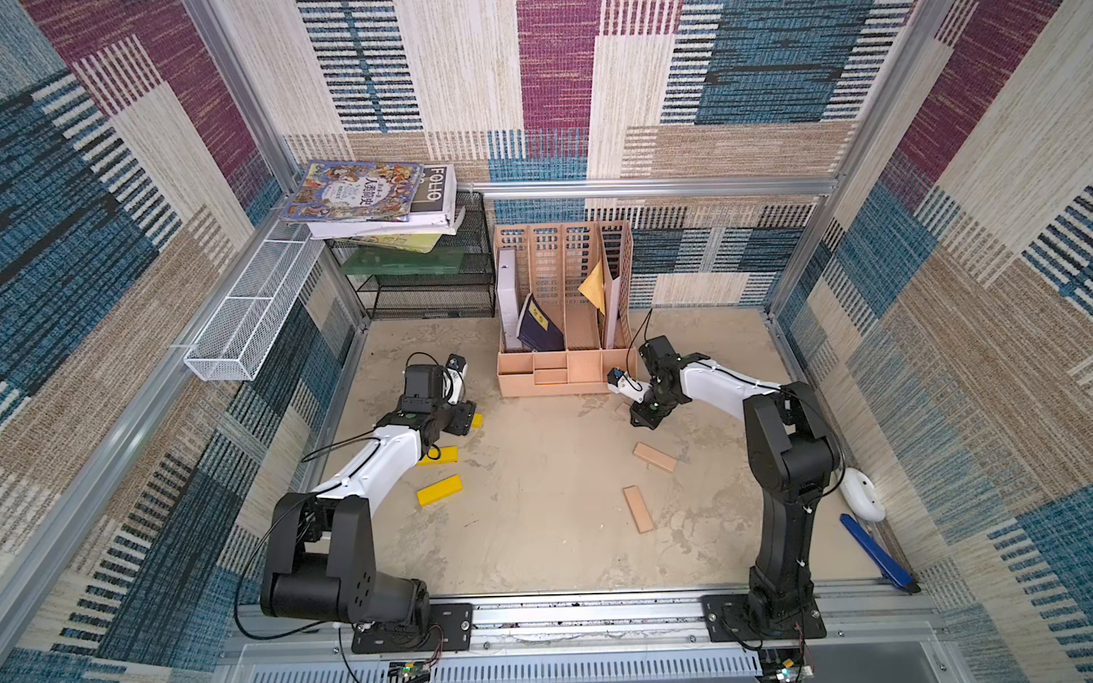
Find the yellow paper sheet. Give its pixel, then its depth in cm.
(594, 286), 92.3 cm
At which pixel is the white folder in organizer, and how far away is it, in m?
(508, 282), 1.002 m
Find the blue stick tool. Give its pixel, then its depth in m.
(864, 543), 0.839 m
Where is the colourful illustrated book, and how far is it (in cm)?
(339, 196), 81.9 cm
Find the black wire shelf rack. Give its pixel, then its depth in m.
(453, 274), 0.959 m
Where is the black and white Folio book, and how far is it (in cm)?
(434, 212), 80.6 cm
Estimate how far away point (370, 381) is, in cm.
109.6
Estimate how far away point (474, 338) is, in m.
1.179
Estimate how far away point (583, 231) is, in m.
1.076
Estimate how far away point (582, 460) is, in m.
0.945
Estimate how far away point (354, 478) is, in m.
0.501
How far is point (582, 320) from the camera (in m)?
1.244
